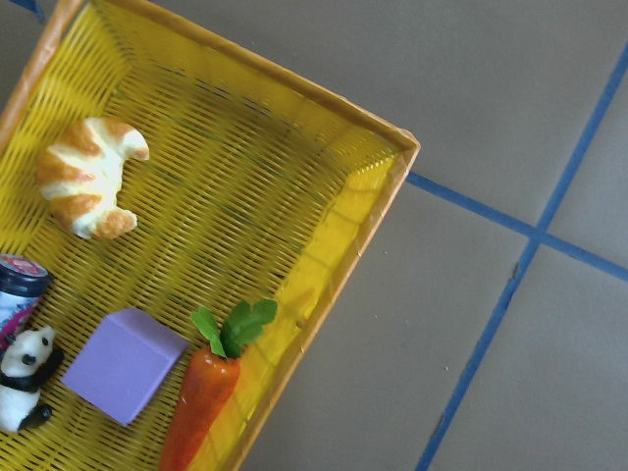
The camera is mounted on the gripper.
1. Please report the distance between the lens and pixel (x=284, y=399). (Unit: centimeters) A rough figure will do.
41 cm
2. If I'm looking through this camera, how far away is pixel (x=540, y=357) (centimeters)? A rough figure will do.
40 cm
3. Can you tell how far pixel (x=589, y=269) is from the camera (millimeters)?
393 mm
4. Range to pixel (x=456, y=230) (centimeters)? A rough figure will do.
40 cm
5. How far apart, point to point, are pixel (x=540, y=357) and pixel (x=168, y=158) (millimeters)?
369 mm
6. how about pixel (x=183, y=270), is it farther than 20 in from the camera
nope
